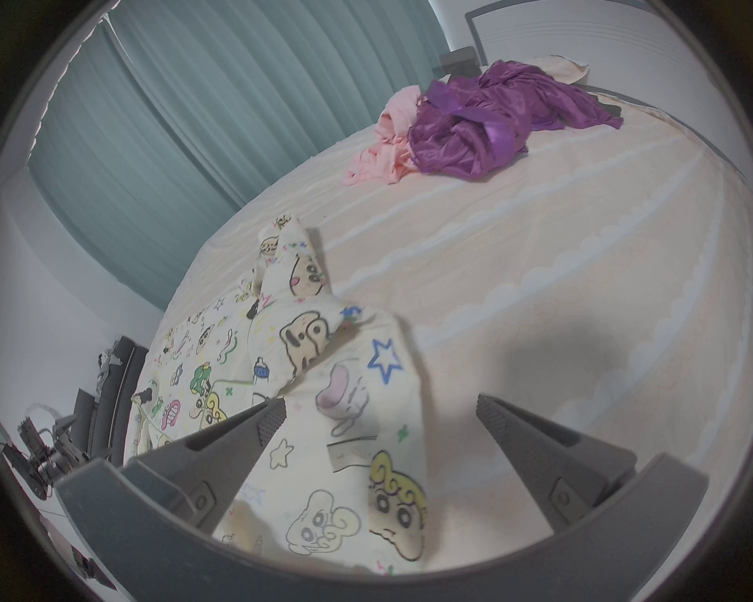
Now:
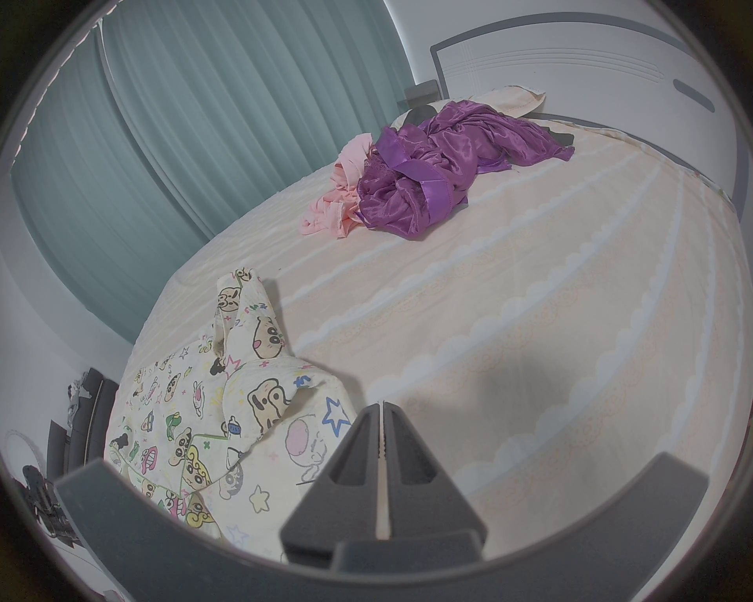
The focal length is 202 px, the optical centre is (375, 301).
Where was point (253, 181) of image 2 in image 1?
[285, 149]
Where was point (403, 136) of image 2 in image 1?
[455, 86]
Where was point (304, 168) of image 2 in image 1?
[337, 135]
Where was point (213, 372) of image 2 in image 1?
[250, 316]
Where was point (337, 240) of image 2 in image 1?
[388, 185]
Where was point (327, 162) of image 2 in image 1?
[362, 127]
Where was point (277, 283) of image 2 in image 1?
[319, 231]
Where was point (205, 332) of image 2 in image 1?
[244, 278]
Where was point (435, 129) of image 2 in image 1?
[486, 83]
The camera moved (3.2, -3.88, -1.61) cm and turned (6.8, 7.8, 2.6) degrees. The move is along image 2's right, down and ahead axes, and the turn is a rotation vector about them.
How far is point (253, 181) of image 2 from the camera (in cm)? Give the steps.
In image 1: (285, 149)
Lens distortion: too large to triangulate
Depth by eye ~ 106.1 cm
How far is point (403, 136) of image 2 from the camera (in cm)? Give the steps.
In image 1: (455, 86)
Lens distortion: too large to triangulate
Depth by eye ~ 26.8 cm
